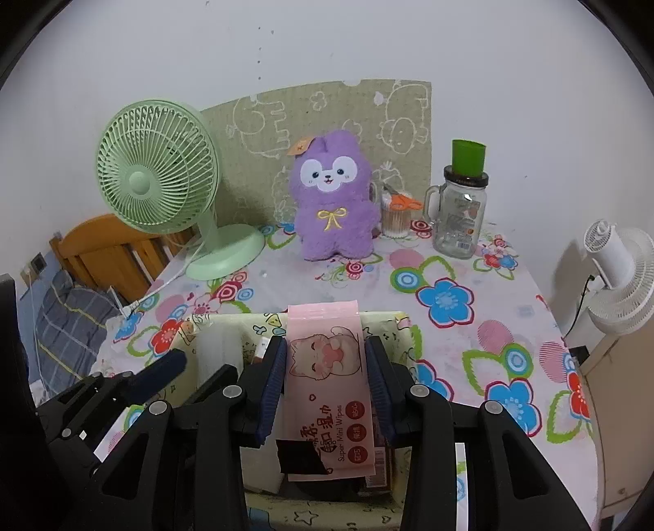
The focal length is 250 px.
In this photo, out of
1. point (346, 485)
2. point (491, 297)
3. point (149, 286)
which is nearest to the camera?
point (346, 485)

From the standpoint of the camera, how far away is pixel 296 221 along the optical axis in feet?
1.324

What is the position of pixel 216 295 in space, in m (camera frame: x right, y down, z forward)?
(-0.175, 0.024, 0.382)

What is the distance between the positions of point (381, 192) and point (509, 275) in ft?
0.890

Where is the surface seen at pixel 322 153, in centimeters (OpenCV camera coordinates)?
(-0.4, -21.0, 38.0)

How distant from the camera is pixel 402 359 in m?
0.163

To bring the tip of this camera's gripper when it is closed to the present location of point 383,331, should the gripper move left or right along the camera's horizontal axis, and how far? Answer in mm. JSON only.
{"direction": "right", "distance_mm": 46}

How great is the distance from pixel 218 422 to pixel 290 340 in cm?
6.5

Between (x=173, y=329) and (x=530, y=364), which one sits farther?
(x=173, y=329)

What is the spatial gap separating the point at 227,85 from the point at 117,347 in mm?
514

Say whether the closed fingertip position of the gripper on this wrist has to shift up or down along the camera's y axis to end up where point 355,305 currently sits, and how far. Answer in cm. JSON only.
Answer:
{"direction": "up", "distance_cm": 2.2}

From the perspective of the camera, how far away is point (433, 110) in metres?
0.343

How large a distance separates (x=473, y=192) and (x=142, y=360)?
546mm

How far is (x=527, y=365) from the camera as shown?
214 mm

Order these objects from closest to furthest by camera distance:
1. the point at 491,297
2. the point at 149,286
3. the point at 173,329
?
1. the point at 491,297
2. the point at 173,329
3. the point at 149,286

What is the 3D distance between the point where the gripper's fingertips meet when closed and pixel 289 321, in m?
0.025

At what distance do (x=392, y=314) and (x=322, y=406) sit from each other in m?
0.103

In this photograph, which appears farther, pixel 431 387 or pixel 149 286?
pixel 149 286

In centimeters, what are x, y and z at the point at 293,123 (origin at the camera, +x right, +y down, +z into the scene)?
(-5.8, -28.8, 39.8)

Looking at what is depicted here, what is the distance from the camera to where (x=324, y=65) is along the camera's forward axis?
317 mm

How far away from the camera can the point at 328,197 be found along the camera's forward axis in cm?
36.8

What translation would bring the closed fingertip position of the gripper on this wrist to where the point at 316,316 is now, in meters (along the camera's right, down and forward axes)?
(-0.006, -0.017, 0.004)

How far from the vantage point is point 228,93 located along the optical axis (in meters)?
0.358

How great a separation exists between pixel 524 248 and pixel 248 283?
63.4 cm

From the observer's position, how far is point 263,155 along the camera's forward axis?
44.5cm

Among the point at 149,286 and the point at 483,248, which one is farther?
the point at 149,286

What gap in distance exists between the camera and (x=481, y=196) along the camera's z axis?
1.000 ft
